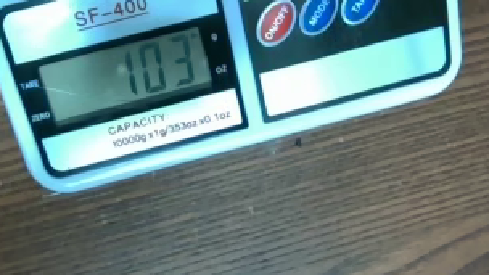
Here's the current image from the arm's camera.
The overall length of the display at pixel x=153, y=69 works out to 51 millimeters.
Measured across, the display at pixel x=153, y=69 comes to 19 millimeters.
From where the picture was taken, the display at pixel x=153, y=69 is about 166 millimeters away.
